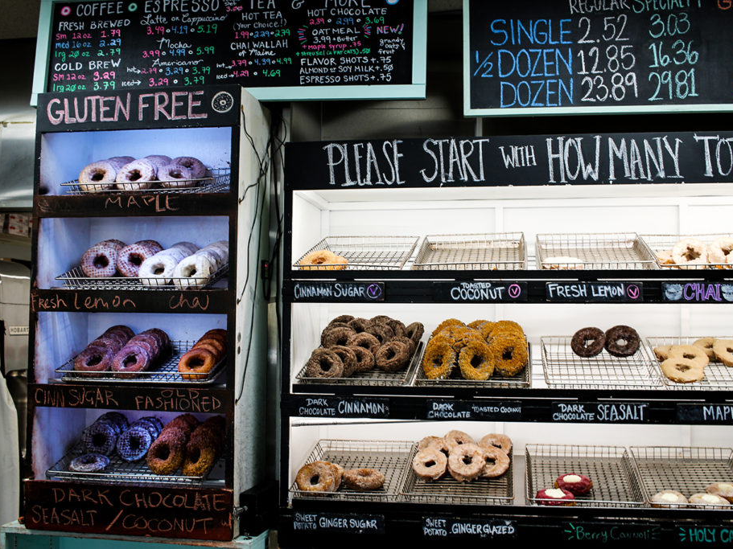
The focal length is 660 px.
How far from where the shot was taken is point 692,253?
9.83 ft

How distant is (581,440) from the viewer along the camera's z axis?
11.5ft

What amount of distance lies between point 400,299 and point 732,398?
1.47 m

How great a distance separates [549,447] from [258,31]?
8.94 ft

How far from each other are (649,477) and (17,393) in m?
4.15

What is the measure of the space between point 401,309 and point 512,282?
3.03ft

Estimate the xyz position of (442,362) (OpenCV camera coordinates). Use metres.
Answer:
(0.35, 0.41, 3.07)

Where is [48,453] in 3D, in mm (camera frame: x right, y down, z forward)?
(-1603, 905, 3322)

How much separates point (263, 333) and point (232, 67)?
1.45 m

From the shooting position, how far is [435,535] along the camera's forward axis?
287cm

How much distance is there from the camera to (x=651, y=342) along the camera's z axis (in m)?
3.40

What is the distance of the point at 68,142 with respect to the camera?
3527 mm

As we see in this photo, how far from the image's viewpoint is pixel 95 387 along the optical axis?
10.3ft

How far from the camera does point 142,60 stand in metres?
3.64

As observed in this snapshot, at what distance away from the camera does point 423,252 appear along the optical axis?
10.9 ft

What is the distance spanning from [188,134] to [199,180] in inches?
24.7

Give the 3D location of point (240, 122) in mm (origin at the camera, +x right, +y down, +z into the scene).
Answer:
(-593, -714, 3086)

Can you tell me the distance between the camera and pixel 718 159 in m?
2.90
